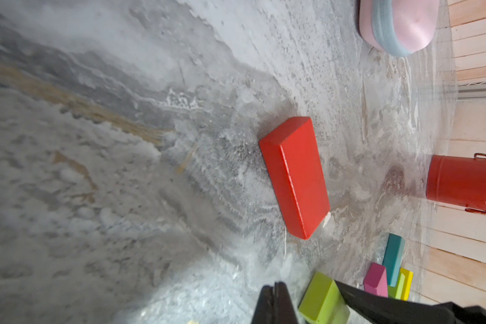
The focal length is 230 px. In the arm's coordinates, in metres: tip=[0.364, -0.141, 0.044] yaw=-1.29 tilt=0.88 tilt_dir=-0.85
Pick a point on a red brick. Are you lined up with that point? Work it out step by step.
Red brick: at (294, 176)
Going straight down, the gripper lands at: (233, 266)
Error right in the image ~ 0.026 m
Error up in the image ~ 0.040 m
Image right, in the arm's axes = (cos(yaw), sin(yaw)) = (cos(-1.29), sin(-1.29)) = (0.277, -0.961)
Image up, in the arm's axes = (-sin(yaw), cos(yaw)) = (0.961, 0.277)
Move = error right * image right + error up * image up = 0.026 * (0.277, -0.961) + 0.040 * (0.961, 0.277) = (0.046, -0.014) m
Target = tip + move = (0.364, -0.141) + (0.046, -0.014) = (0.410, -0.155) m
Distance to move = sqrt(0.046**2 + (-0.014)**2) = 0.048 m
Lined up (within 0.02 m)? 0.048 >= 0.02, so no
